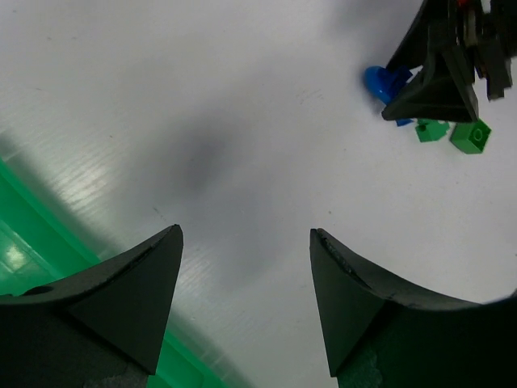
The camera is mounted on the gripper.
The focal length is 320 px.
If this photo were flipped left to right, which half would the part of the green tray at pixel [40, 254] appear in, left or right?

right

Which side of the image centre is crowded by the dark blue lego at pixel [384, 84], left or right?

right

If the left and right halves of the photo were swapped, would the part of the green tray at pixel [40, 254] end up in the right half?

yes

